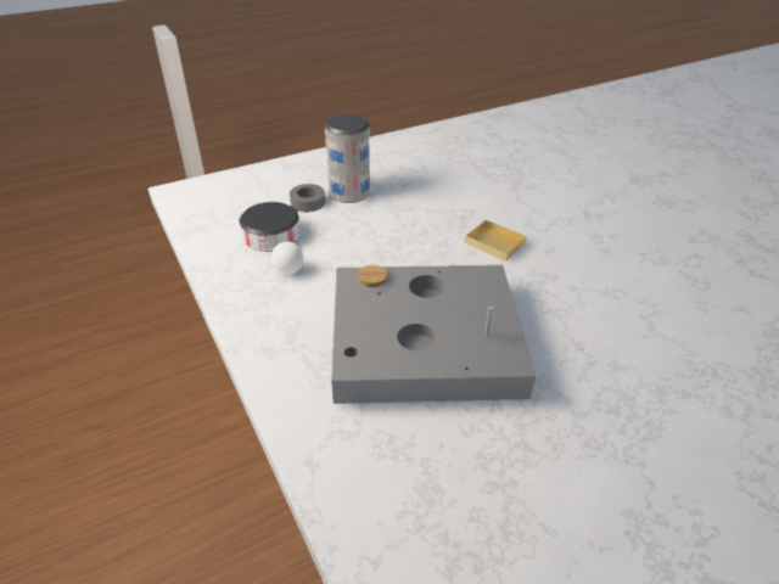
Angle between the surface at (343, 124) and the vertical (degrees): 89°
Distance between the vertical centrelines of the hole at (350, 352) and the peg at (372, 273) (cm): 12.9cm
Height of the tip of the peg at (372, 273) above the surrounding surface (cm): 0.8cm
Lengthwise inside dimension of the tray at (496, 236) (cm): 6.6cm
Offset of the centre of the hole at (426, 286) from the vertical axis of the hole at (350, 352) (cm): 14.3cm
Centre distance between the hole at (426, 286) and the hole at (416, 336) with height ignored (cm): 9.0cm
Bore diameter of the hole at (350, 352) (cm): 1.6cm
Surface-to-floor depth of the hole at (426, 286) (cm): 2.1cm
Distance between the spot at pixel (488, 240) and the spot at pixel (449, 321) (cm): 22.7cm
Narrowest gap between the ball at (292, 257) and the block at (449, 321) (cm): 5.6cm
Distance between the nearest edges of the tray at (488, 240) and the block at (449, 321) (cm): 5.6cm
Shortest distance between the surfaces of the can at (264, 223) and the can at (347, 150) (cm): 8.5cm
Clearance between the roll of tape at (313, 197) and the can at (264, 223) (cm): 3.0cm
